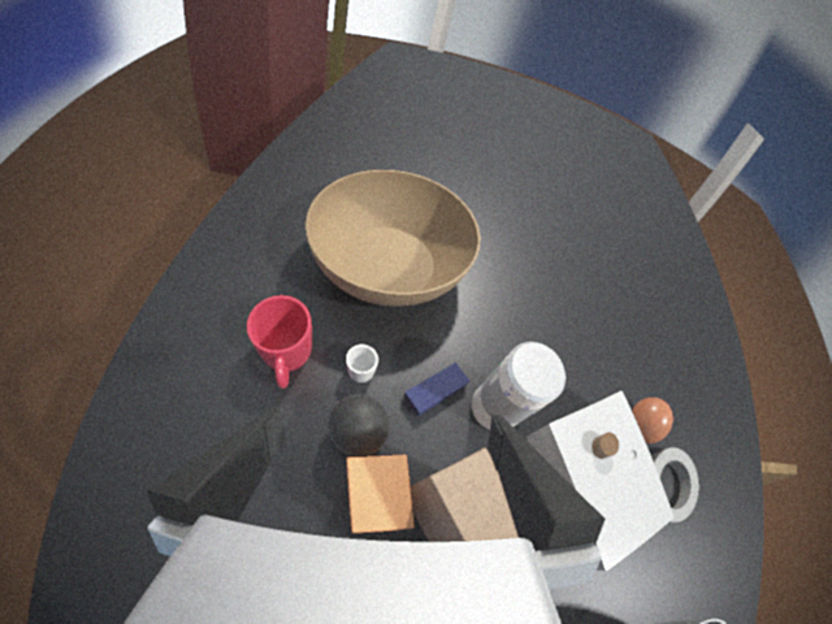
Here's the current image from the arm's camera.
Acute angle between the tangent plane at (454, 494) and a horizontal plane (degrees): 0°
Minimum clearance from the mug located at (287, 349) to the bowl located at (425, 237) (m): 0.048 m
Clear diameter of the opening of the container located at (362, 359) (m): 0.033 m
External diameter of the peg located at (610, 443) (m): 0.029 m
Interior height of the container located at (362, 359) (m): 0.028 m
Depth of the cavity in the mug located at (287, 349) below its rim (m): 0.059 m
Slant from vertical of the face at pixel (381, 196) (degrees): 31°
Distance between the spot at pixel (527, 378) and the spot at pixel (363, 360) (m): 0.202 m
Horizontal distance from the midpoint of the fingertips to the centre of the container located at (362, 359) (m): 0.142 m
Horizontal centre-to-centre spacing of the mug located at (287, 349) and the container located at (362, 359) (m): 0.100 m
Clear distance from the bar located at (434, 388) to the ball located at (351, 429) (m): 0.038 m
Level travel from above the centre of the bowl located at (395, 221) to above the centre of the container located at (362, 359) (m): 0.180 m
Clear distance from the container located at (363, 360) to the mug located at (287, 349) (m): 0.047 m
